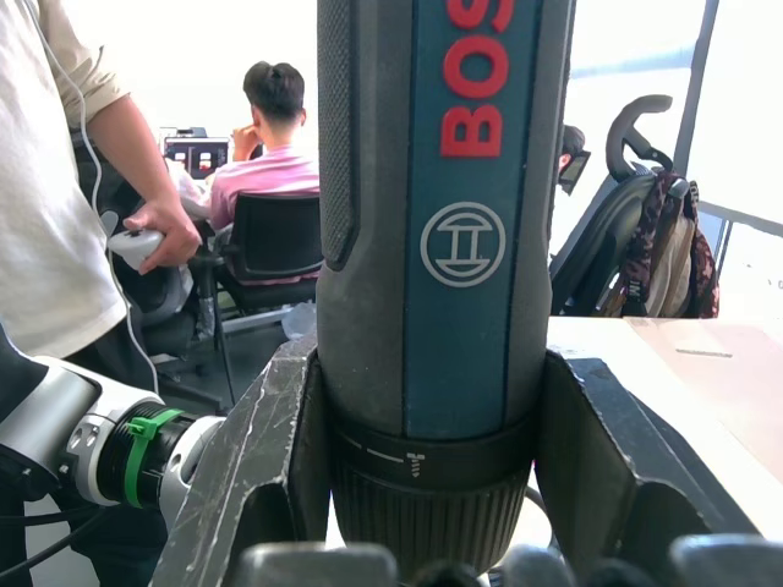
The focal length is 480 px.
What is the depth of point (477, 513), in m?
0.08
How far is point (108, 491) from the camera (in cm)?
24.4
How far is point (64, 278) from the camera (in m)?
0.60
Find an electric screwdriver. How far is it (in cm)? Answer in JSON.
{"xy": [442, 100], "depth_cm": 6.0}
